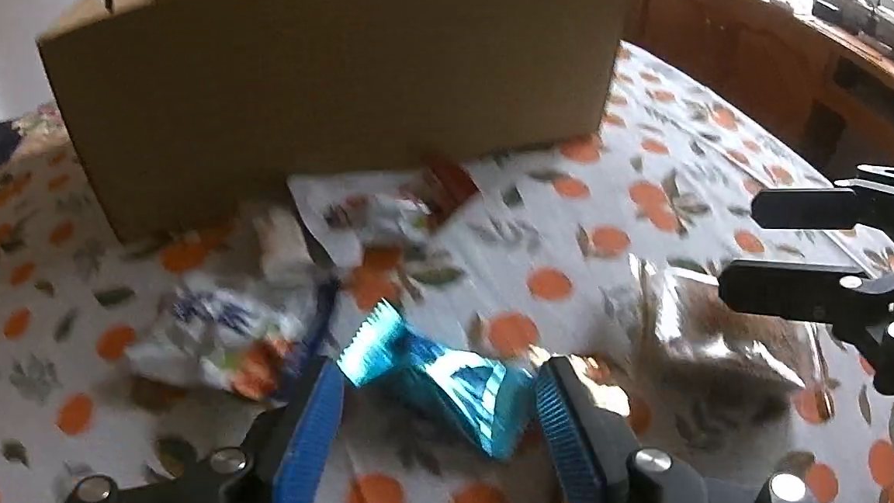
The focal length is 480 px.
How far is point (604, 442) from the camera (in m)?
0.082
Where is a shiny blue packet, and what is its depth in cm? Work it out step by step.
Pixel: (485, 398)
Opposite edges: (355, 335), (527, 421)
Span in pixels = √((527 − 355)² + (421 − 335)²) = 192 px
Real span ≈ 6.8 cm
Distance = focal length × real span / span in pixels = 480 × 6.8 / 192 = 17.0 cm
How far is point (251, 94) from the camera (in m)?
0.193
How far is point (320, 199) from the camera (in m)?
0.227
